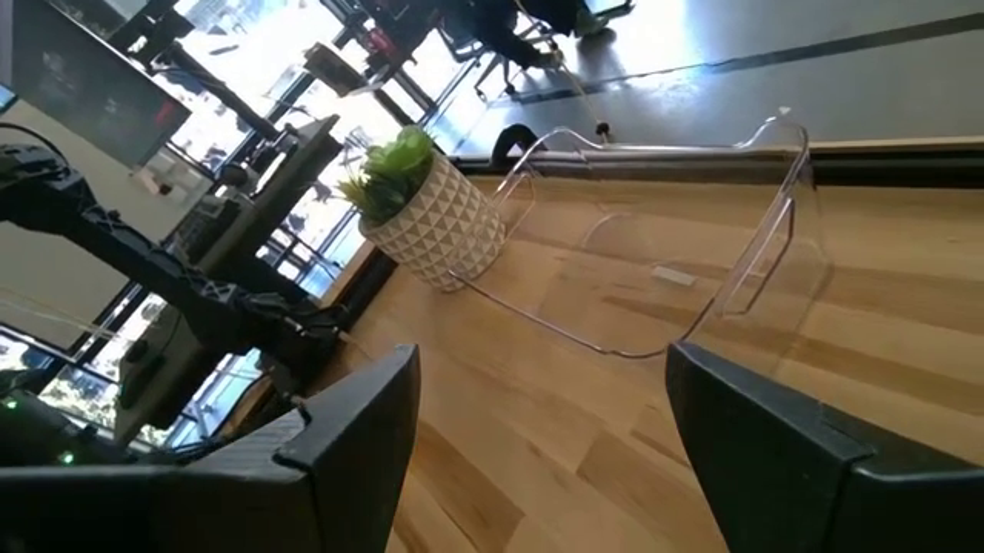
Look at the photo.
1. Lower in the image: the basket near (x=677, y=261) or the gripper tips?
The gripper tips.
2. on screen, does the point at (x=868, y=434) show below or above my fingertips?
Below.
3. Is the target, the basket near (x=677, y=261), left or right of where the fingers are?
Right.
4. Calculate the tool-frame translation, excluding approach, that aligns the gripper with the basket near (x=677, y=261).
Right 13.5 cm, down 7.8 cm.
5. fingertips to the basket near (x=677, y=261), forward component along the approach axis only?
29.6 cm.
